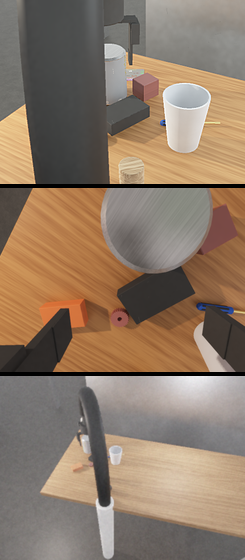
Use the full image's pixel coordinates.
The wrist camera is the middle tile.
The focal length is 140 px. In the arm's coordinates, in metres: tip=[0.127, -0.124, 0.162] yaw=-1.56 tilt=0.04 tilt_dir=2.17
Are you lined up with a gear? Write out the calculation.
Gear: pixel (119, 320)
Spot straight below the gripper: (131, 277)
Gap right in the picture ≈ -0.020 m
Gap up in the picture ≈ -0.067 m
Picture right, in the arm's axes = (cos(yaw), sin(yaw)) = (cos(-1.56), sin(-1.56)) = (0.011, -1.000)
Picture up, in the arm's axes = (-sin(yaw), cos(yaw)) = (1.000, 0.011)
Move = gap right × picture right + gap up × picture up = -0.020 × (0.011, -1.000) + (-0.067) × (1.000, 0.011) = (-0.067, 0.019) m
Target = tip + move = (0.127, -0.124) + (-0.067, 0.019) = (0.060, -0.105) m
Length of the move = √((-0.067)² + 0.019²) = 0.070 m
Lined up (within 0.02 m)? 0.070 ≥ 0.02, so no
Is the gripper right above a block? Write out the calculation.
Block: pixel (74, 311)
Spot straight below the gripper: (131, 277)
Gap right in the picture ≈ -0.084 m
Gap up in the picture ≈ -0.043 m
Picture right, in the arm's axes = (cos(yaw), sin(yaw)) = (cos(-1.56), sin(-1.56)) = (0.011, -1.000)
Picture up, in the arm's axes = (-sin(yaw), cos(yaw)) = (1.000, 0.011)
Move = gap right × picture right + gap up × picture up = -0.084 × (0.011, -1.000) + (-0.043) × (1.000, 0.011) = (-0.044, 0.084) m
Target = tip + move = (0.127, -0.124) + (-0.044, 0.084) = (0.083, -0.040) m
Length of the move = √((-0.044)² + 0.084²) = 0.095 m
Lined up (within 0.02 m)? 0.095 ≥ 0.02, so no
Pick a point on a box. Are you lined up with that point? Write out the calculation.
Box: pixel (154, 293)
Spot straight below the gripper: (131, 277)
Gap right in the picture ≈ 0.030 m
Gap up in the picture ≈ -0.014 m
Picture right, in the arm's axes = (cos(yaw), sin(yaw)) = (cos(-1.56), sin(-1.56)) = (0.011, -1.000)
Picture up, in the arm's axes = (-sin(yaw), cos(yaw)) = (1.000, 0.011)
Move = gap right × picture right + gap up × picture up = 0.030 × (0.011, -1.000) + (-0.014) × (1.000, 0.011) = (-0.014, -0.030) m
Target = tip + move = (0.127, -0.124) + (-0.014, -0.030) = (0.113, -0.154) m
Length of the move = √((-0.014)² + (-0.030)²) = 0.033 m
Lined up (within 0.02 m)? 0.033 ≥ 0.02, so no
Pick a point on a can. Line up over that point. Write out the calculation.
Can: pixel (156, 225)
Spot straight below the gripper: (131, 277)
Gap right in the picture ≈ 0.013 m
Gap up in the picture ≈ 0.065 m
Picture right, in the arm's axes = (cos(yaw), sin(yaw)) = (cos(-1.56), sin(-1.56)) = (0.011, -1.000)
Picture up, in the arm's axes = (-sin(yaw), cos(yaw)) = (1.000, 0.011)
Move = gap right × picture right + gap up × picture up = 0.013 × (0.011, -1.000) + 0.065 × (1.000, 0.011) = (0.065, -0.012) m
Target = tip + move = (0.127, -0.124) + (0.065, -0.012) = (0.192, -0.136) m
Length of the move = √(0.065² + (-0.012)²) = 0.066 m
Lined up before the move (within 0.02 m)? 0.066 ≥ 0.02, so no
